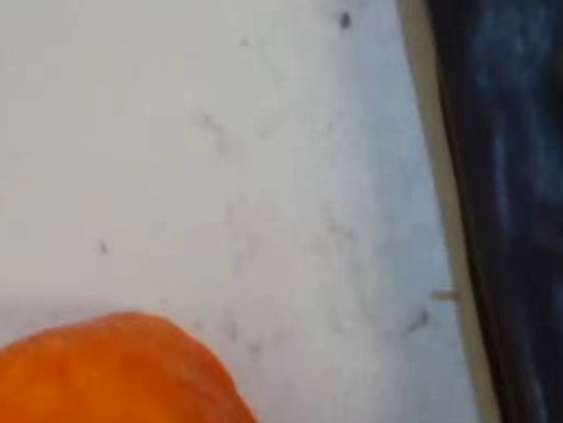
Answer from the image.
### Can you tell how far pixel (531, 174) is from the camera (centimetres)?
20.3 cm

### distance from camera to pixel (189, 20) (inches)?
9.8 in

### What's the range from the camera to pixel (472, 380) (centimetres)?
23.3 cm

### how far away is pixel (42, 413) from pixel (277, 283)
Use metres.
0.059 m

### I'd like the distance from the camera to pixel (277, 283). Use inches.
9.5 in

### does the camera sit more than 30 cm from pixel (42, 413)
No

